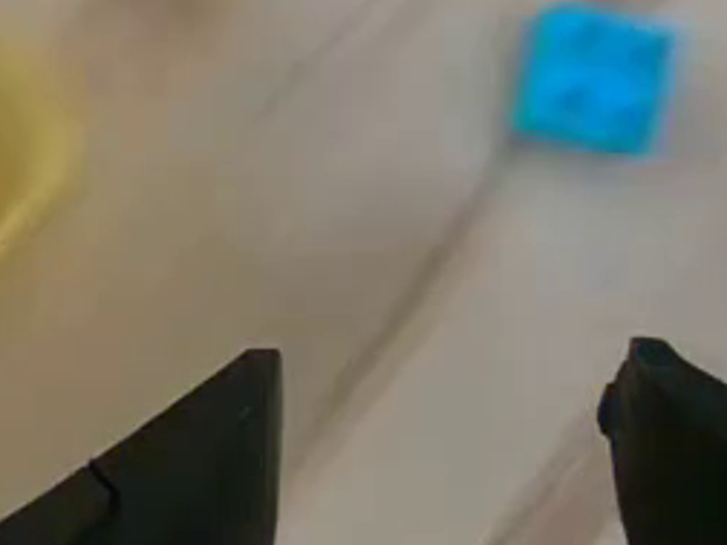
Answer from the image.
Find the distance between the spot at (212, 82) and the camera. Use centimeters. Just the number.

23.7

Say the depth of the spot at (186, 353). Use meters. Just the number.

0.244

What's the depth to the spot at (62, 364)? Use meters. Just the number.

0.241

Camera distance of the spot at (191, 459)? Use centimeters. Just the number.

7.7

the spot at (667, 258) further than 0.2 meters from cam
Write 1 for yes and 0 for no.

1

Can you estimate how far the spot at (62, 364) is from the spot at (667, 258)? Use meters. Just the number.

0.163

